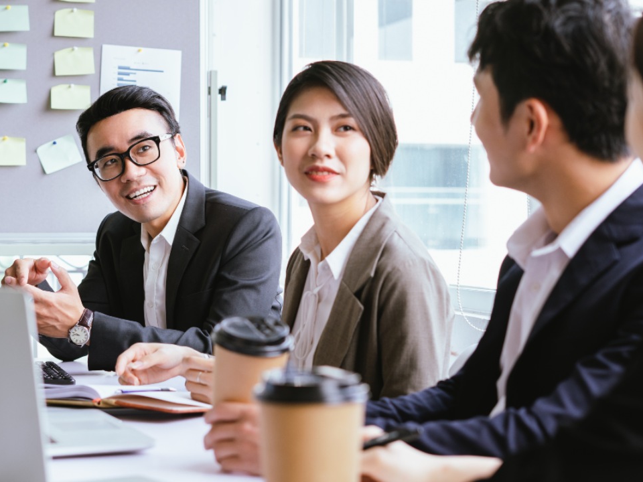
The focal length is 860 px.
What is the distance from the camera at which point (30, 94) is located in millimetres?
2961

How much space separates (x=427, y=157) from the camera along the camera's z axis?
102 inches

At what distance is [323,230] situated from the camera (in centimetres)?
171

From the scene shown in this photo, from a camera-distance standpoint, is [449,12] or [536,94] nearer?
[536,94]

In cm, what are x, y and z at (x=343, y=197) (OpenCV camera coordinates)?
(4, -8, 164)

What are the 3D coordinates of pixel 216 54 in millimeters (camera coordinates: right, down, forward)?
(-420, -743, 3440)

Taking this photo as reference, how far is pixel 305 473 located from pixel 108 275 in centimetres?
185

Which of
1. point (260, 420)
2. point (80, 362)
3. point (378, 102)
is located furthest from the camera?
point (80, 362)

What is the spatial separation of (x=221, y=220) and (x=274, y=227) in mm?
140

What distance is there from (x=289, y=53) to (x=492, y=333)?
245 cm

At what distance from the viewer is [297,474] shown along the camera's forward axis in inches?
25.2

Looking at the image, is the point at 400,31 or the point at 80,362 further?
the point at 400,31

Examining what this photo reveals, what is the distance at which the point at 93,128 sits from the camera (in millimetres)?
2280

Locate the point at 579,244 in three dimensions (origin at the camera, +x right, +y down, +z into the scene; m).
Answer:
(0.32, 0.00, 1.05)

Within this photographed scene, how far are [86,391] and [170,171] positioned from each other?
3.16 feet

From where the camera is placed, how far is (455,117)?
2.44 metres

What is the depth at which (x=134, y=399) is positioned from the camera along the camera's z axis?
1.38 meters

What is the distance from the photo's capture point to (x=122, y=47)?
3.02 meters

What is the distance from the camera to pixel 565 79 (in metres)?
1.06

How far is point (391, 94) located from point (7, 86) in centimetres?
130

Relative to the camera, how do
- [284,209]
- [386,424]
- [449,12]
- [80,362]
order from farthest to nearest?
[284,209]
[449,12]
[80,362]
[386,424]

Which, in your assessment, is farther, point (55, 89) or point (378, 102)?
point (55, 89)

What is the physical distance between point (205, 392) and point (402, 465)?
0.64 metres
